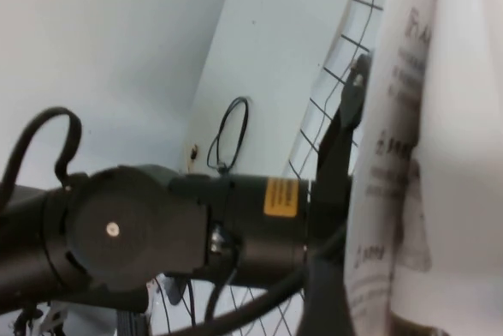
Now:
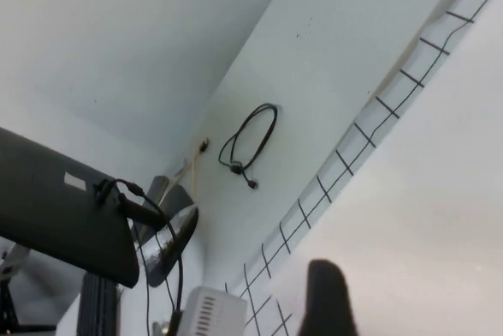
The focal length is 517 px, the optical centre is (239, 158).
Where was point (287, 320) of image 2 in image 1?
[285, 312]
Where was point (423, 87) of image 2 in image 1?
[362, 47]
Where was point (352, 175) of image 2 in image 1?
[316, 152]
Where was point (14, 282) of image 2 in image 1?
[68, 325]
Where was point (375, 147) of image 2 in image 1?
[330, 118]
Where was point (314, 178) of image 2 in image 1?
[287, 164]
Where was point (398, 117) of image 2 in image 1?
[344, 83]
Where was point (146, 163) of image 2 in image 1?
hidden
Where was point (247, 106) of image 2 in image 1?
[223, 105]
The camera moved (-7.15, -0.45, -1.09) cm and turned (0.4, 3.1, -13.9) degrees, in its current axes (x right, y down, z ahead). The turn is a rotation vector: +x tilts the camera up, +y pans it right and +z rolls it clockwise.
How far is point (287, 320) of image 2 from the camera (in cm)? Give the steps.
In image 1: (285, 312)
Lens distortion: small
Corrected for the turn = (285, 312) rotated by (-0.4, -3.1, 13.9) degrees = (219, 319)
Parallax in x = 219 - 287 = -68 px
Pixels from centre = 219 - 239 = -20 px
Depth = (focal length * move right - pixels from centre * move ahead) / parallax = (517 * (-7.15) - (-20) * (-1.09)) / (-68) = (-3696.55 - 21.8) / (-68) = -3718.35 / (-68) = 54.7 cm
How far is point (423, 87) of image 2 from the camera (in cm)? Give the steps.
In image 1: (362, 47)
Lens distortion: small
Corrected for the turn = (362, 47) rotated by (-0.4, -3.1, 13.9) degrees = (355, 81)
Parallax in x = 355 - 423 = -68 px
Pixels from centre = 355 - 239 = 116 px
Depth = (focal length * move right - pixels from centre * move ahead) / parallax = (517 * (-7.15) - 116 * (-1.09)) / (-68) = (-3696.55 - (-126.44)) / (-68) = -3570.11 / (-68) = 52.5 cm
